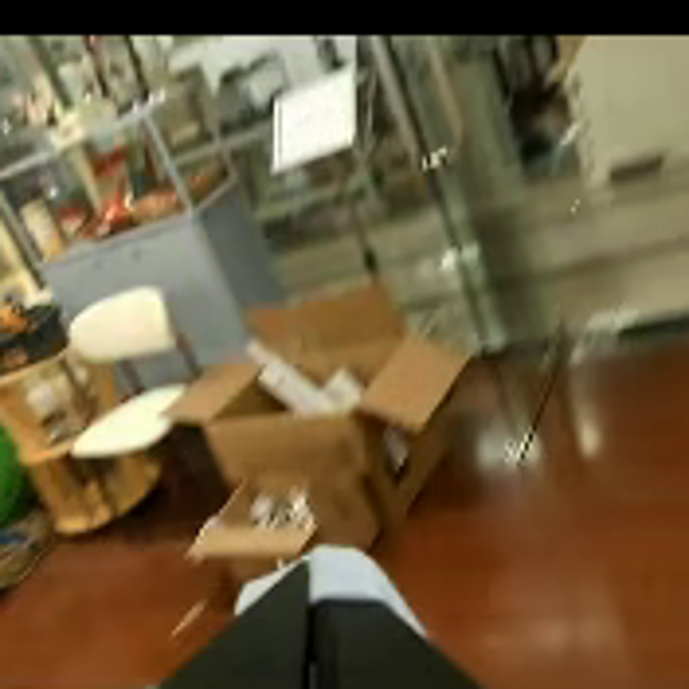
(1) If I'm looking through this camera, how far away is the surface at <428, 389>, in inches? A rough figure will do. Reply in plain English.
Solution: The depth of the surface at <428, 389> is 93in.
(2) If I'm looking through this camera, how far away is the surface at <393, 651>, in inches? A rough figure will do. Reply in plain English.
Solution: The depth of the surface at <393, 651> is 6in.
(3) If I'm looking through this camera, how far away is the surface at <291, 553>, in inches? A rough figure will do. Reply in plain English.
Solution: The depth of the surface at <291, 553> is 91in.
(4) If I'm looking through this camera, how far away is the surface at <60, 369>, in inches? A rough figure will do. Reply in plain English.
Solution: The depth of the surface at <60, 369> is 124in.
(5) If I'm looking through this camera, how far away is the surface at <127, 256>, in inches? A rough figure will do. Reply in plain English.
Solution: The depth of the surface at <127, 256> is 140in.
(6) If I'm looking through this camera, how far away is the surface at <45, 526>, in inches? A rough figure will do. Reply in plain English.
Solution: The depth of the surface at <45, 526> is 134in.
